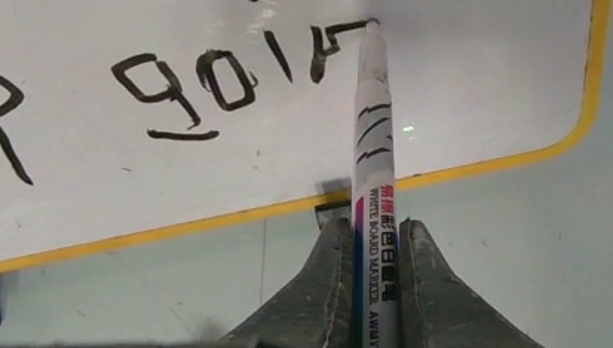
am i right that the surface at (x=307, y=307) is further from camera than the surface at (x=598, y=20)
No
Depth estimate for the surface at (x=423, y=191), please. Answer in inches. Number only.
10.1
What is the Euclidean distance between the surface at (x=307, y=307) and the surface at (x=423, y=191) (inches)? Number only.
6.8
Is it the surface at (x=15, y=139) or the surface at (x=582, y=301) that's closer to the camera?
surface at (x=15, y=139)
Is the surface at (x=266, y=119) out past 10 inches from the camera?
No
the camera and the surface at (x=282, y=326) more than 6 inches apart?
No
